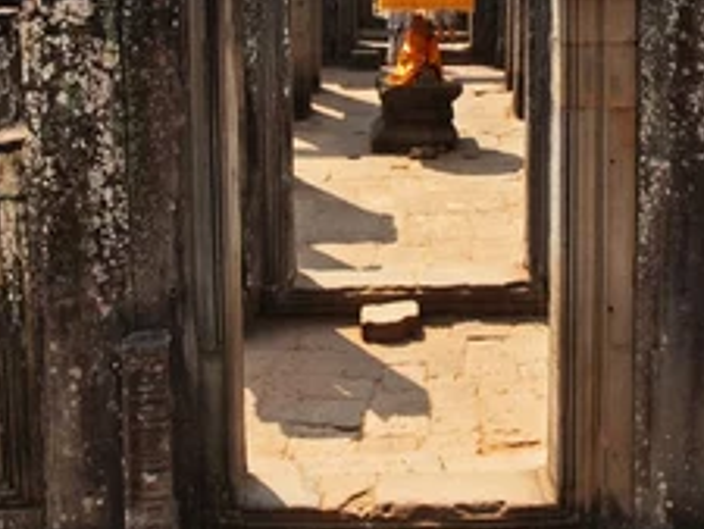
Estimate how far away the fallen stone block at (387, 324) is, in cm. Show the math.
Opposite edges: (358, 322), (422, 322)
Real size: about 37.3 cm
Size in pixels = 422 - 358 = 64 px
Focal length: about 1610 px
Depth = focal length * real size / size in pixels = 1610 * 37.3 / 64 = 938.3 cm
